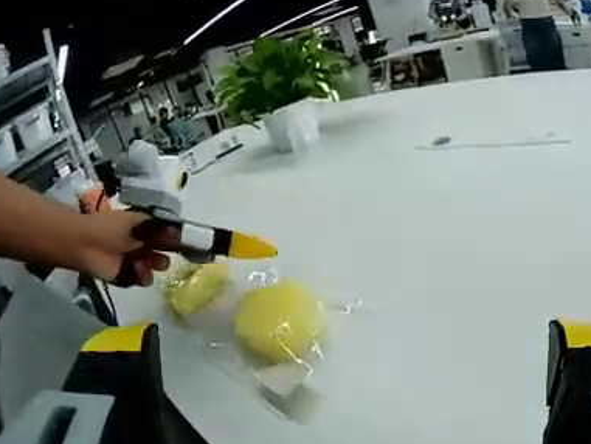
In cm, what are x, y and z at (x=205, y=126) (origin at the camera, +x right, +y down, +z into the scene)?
(-178.9, -178.1, 599.0)

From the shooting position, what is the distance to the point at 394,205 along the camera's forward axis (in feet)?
1.45

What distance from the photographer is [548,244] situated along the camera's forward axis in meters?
0.25

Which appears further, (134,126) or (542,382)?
(134,126)

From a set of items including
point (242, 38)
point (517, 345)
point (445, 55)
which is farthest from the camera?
point (242, 38)

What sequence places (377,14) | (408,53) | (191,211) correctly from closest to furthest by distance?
(191,211), (408,53), (377,14)

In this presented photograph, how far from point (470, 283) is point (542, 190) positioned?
17.9cm

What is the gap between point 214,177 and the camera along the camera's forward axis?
997 millimetres

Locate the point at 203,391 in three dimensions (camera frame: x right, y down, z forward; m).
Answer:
(-0.096, 0.168, 0.285)

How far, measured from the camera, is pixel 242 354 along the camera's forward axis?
0.31 metres

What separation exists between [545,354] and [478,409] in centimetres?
6.4

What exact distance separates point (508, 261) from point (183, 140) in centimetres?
630.8

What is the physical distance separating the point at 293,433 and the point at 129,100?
656.5 cm

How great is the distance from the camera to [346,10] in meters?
5.01

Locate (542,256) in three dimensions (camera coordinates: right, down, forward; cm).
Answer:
(23.0, 4.1, 24.5)

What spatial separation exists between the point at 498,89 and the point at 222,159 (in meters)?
0.97

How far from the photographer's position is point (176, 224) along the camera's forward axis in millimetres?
329

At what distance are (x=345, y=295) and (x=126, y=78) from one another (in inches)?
262.92

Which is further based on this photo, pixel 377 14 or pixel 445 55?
pixel 377 14

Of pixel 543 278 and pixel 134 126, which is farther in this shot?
pixel 134 126

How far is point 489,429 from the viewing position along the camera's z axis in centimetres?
15.4

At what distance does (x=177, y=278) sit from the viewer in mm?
422

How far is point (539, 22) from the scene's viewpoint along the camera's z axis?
1.63m
